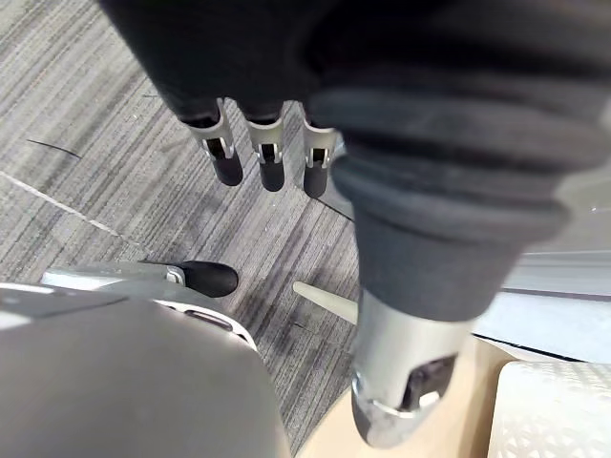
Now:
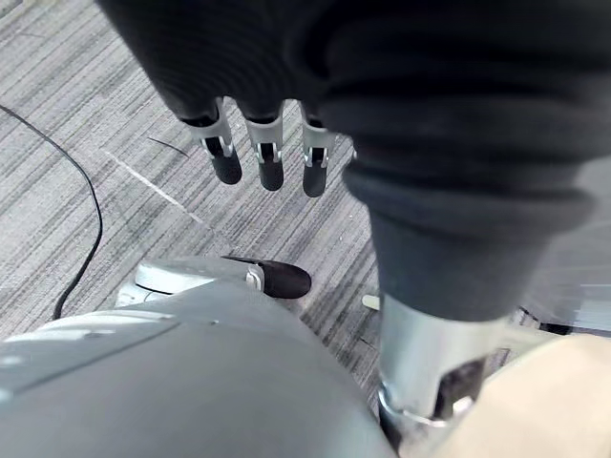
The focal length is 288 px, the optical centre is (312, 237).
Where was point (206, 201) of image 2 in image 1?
[109, 205]
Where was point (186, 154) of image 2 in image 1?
[77, 154]
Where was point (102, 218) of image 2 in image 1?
out of view
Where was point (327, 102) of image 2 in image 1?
on the gripper
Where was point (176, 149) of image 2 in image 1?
[63, 150]
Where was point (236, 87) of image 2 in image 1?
on the gripper
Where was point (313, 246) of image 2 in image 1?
[237, 240]
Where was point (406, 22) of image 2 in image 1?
on the gripper
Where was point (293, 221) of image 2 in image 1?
[213, 217]
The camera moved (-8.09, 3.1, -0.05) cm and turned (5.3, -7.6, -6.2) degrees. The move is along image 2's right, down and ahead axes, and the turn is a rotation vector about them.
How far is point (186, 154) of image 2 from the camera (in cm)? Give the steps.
Same point in image 1: (77, 154)
Lens distortion: small
Corrected for the turn = (77, 154) rotated by (-5.3, 7.6, 6.2) degrees = (147, 168)
Shift in x = 147 − 186 = -39 px
Pixels from centre = 147 − 312 = -165 px
Depth = (focal length × move right − pixels from centre × move ahead) ÷ shift = (288 × (-8.09) − (-165) × (-0.05)) ÷ (-39) = (-2329.92 − 8.25) ÷ (-39) = -2338.17 ÷ (-39) = 60.0 cm
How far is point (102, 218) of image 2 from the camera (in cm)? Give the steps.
Same point in image 1: out of view, so can't triangulate
Estimated depth ≈ 56.4 cm
